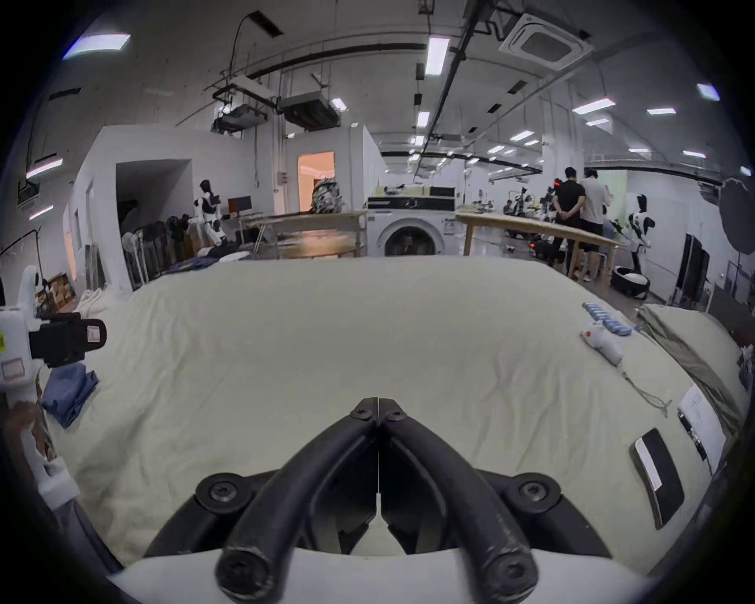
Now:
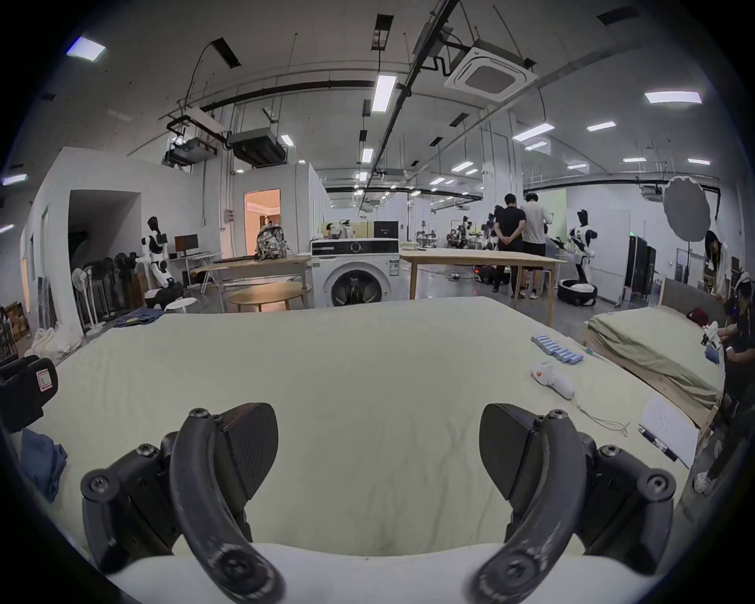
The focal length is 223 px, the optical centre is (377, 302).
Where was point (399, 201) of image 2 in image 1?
[456, 169]
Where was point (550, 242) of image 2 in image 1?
[608, 224]
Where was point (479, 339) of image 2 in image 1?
[530, 297]
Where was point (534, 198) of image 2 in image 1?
[595, 175]
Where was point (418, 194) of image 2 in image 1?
[475, 161]
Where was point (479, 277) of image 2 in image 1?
[534, 251]
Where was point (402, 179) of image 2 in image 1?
[460, 145]
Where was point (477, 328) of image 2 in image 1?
[530, 287]
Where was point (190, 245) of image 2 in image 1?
[243, 207]
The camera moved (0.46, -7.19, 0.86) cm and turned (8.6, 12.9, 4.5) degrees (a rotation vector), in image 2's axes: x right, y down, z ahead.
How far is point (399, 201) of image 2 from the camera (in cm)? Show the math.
Same point in image 1: (456, 169)
Lens distortion: too large to triangulate
Estimated depth ≈ 767.3 cm
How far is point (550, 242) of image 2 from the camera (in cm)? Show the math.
Same point in image 1: (608, 224)
Lens distortion: too large to triangulate
Estimated depth ≈ 294.5 cm
